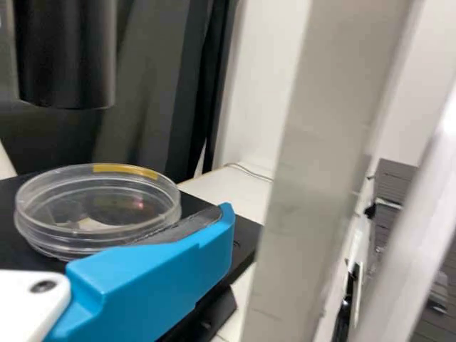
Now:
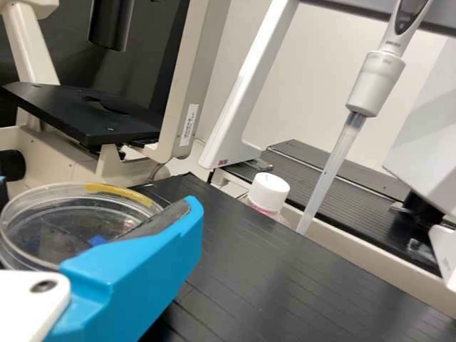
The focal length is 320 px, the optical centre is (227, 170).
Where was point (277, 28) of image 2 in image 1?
out of view
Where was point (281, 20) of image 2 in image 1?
out of view
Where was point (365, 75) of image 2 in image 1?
out of view
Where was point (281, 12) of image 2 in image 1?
out of view
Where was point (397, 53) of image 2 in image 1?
out of view
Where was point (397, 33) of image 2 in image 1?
out of view
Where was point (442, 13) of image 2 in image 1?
out of view
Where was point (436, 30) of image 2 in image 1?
out of view
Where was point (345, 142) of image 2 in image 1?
out of view
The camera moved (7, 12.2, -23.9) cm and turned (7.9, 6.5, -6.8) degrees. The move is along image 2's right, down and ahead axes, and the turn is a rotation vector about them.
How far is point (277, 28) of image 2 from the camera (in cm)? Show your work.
Match in image 1: out of view, so can't triangulate
Estimated depth ≈ 37.7 cm
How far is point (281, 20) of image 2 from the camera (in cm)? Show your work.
Match in image 1: out of view, so can't triangulate
Estimated depth ≈ 37.4 cm
